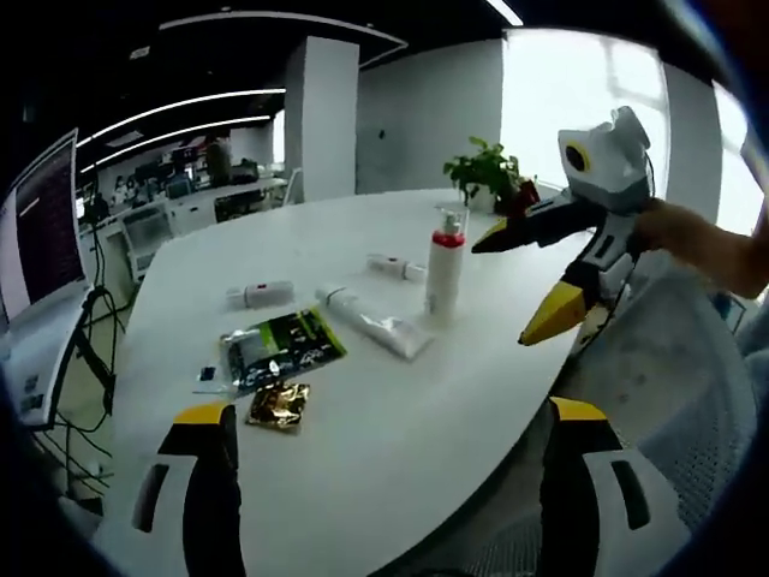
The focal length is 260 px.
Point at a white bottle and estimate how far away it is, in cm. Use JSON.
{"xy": [445, 269], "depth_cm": 33.2}
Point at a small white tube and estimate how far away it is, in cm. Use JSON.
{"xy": [404, 339], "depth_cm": 32.4}
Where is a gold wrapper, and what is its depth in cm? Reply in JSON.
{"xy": [279, 402], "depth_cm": 23.6}
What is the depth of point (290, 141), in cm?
252.4
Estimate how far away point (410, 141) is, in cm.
283.7
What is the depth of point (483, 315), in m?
0.390
